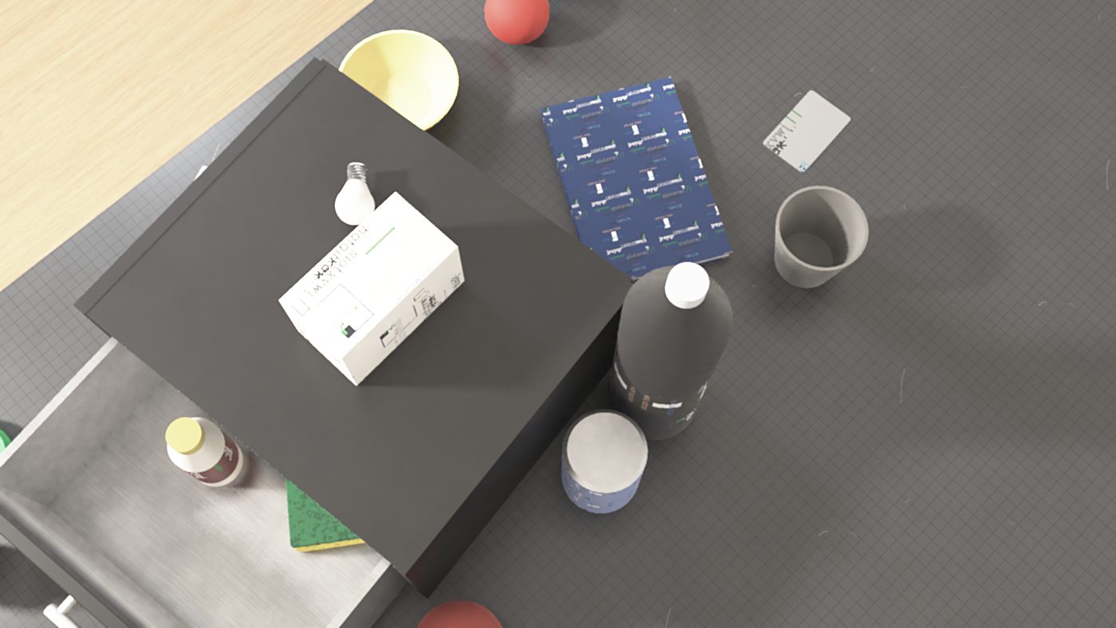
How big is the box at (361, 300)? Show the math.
Physical size: about 13.1 cm
Edges: (315, 345), (435, 228)
Size in pixels = sqrt((435 - 315)^2 + (345 - 228)^2) = 168 px
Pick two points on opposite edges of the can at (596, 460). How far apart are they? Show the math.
Physical size: about 7.1 cm
Edges: (562, 459), (644, 463)
Size in pixels = sqrt((644 - 562)^2 + (463 - 459)^2) = 82 px
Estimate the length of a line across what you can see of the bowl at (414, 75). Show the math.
Physical size: about 11.3 cm
Edges: (365, 40), (452, 101)
Size in pixels = sqrt((452 - 365)^2 + (101 - 40)^2) = 106 px
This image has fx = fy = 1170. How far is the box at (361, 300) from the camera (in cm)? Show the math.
Depth = focal length * physical size / size in pixels = 1170 * 13.1 / 168 = 91.2 cm
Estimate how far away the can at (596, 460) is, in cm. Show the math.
Depth = focal length * physical size / size in pixels = 1170 * 7.1 / 82 = 101.3 cm
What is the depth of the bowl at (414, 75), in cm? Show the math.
Depth = focal length * physical size / size in pixels = 1170 * 11.3 / 106 = 124.7 cm
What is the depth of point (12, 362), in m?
1.15
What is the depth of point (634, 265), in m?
1.17
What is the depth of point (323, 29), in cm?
222.6
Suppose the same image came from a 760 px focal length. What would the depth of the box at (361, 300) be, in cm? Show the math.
Depth = focal length * physical size / size in pixels = 760 * 13.1 / 168 = 59.3 cm
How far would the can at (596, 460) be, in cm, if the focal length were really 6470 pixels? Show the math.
Depth = focal length * physical size / size in pixels = 6470 * 7.1 / 82 = 560.2 cm
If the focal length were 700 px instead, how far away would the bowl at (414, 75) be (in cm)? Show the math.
Depth = focal length * physical size / size in pixels = 700 * 11.3 / 106 = 74.6 cm
